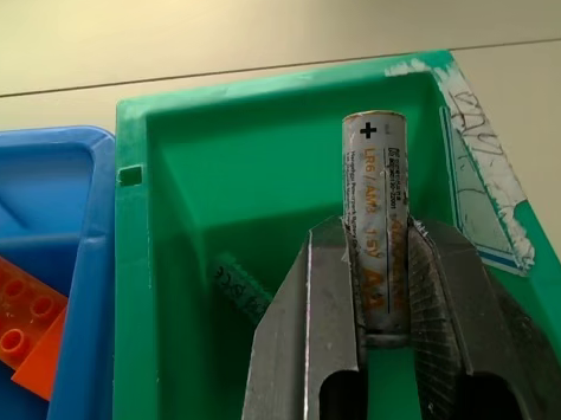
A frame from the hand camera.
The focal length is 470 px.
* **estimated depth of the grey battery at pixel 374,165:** 9.3 cm.
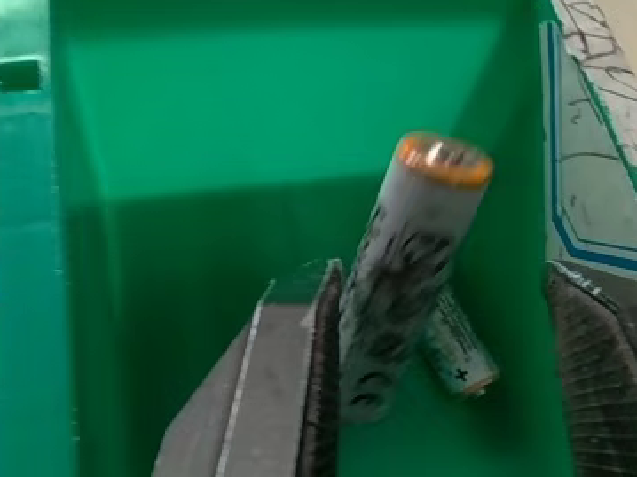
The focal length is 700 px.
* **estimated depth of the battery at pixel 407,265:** 14.8 cm.
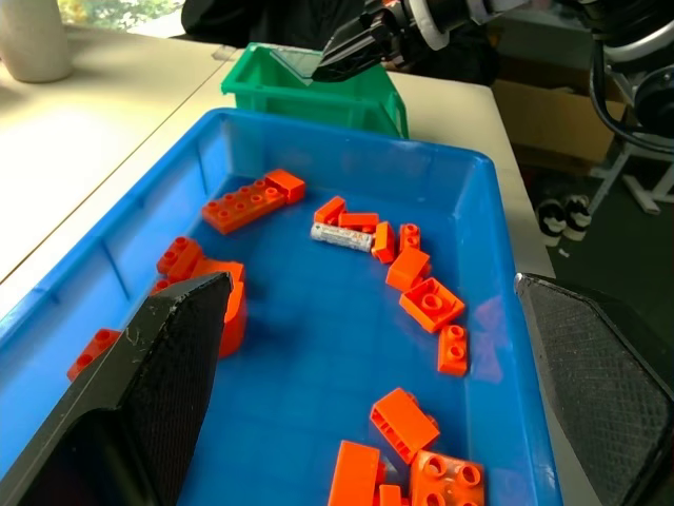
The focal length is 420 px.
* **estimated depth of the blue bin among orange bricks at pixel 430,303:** 26.8 cm.
